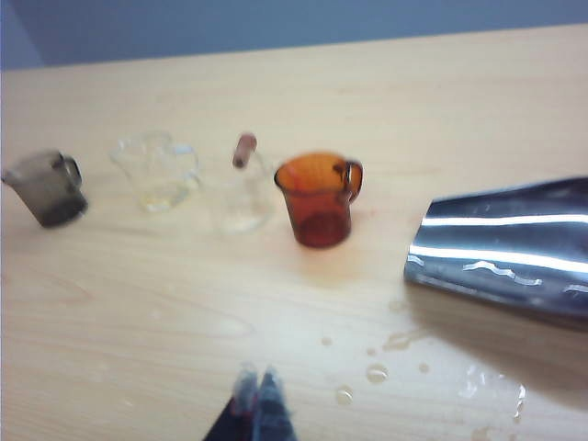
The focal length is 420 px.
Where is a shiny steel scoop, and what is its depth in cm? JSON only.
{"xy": [509, 247], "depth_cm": 28.9}
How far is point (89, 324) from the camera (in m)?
0.319
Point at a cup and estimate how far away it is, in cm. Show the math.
Location: (299, 178)
Endpoints: (310, 154), (342, 239)
Apparent size = √((342 − 310)² + (239 − 154)²) = 91 px
True size ≈ 7.4 cm
Depth = focal length × true size / apparent size = 420 × 7.4 / 91 = 34.2 cm
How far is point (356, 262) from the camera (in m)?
0.322
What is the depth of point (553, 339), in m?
0.245
